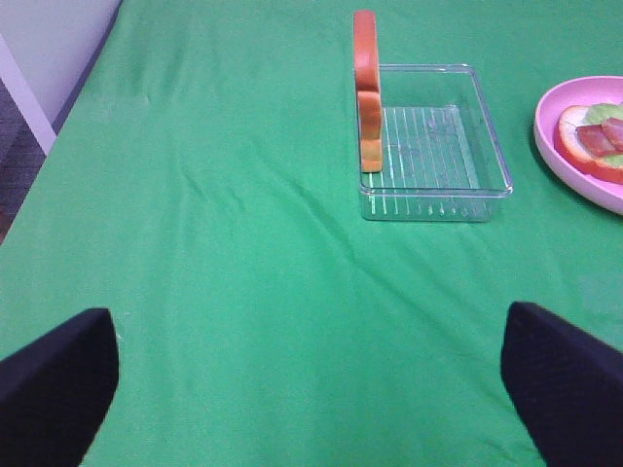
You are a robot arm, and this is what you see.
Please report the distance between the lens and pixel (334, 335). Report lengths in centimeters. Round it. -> 38 centimeters
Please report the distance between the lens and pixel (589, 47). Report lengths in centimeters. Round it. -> 64 centimeters
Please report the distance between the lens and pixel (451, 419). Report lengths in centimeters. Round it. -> 34 centimeters
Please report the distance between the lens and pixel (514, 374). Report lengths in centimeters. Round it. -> 12 centimeters
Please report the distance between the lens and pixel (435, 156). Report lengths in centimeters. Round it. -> 51 centimeters
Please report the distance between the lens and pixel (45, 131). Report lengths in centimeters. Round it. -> 59 centimeters
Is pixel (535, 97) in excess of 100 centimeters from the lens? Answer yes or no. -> no
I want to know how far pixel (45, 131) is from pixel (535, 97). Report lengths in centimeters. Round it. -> 59 centimeters
